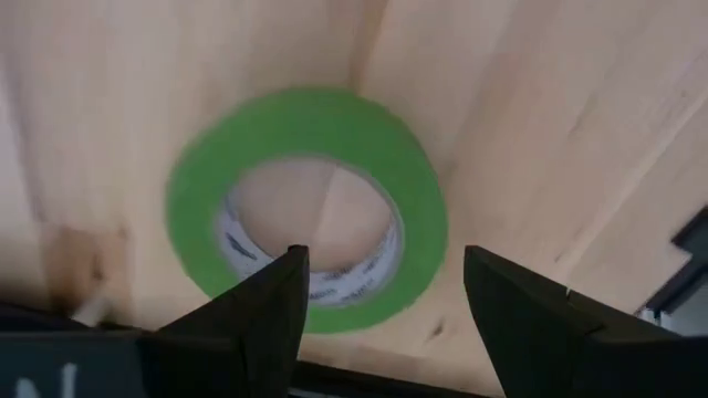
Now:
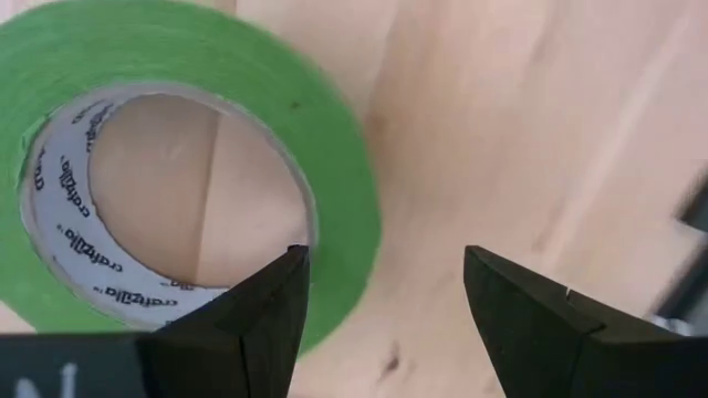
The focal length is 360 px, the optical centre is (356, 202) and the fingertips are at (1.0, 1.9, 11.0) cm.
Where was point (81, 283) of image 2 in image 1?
[236, 269]
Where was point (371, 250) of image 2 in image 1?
[440, 251]
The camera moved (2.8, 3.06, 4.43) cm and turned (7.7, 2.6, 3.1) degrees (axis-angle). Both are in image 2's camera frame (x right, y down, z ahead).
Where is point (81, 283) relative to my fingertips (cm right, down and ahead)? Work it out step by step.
Match in image 1: (236, 269)
Lens distortion: small
Without the rotation = (236, 269) rotated by (-7.7, -2.6, -3.1) degrees = (218, 330)
Shift in x = 218 - 81 = 137 px
Pixels from centre = 218 - 356 = -138 px
Depth = (focal length · move right - pixels from centre · move ahead) / shift = (360 · 2.8 - (-138) · 4.43) / 137 = (1008 - (-611.34)) / 137 = 1619.34 / 137 = 11.8 cm
Right of the camera ≈ -9.2 cm
Down from the camera ≈ 2.7 cm
From the fingertips = (right, down, depth) - fingertips = (-9.2, 2.7, 11.8) - (1.0, 1.9, 11.0) = (-10.2, 0.8, 0.8) cm
Would closing now pinch that exact spot? no
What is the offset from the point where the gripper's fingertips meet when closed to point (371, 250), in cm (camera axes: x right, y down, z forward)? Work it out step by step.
Match in image 1: (440, 251)
Lens distortion: small
Without the rotation = (440, 251) rotated by (-7.7, -2.6, -3.1) degrees = (429, 296)
Shift in x = 429 - 371 = 58 px
Pixels from centre = 429 - 356 = 73 px
Depth = (focal length · move right - pixels from centre · move ahead) / shift = (360 · 2.8 - 73 · 4.43) / 58 = (1008 - 323.39) / 58 = 684.61 / 58 = 11.8 cm
Right of the camera = (x - centre x) · depth / focal length = (371 - 356) · 11.8 / 360 = 0.5 cm
Down from the camera = (y - centre y) · depth / focal length = (250 - 202) · 11.8 / 360 = 1.6 cm
From the fingertips = (right, down, depth) - fingertips = (0.5, 1.6, 11.8) - (1.0, 1.9, 11.0) = (-0.5, -0.3, 0.8) cm
Would closing now pinch that exact spot? maybe
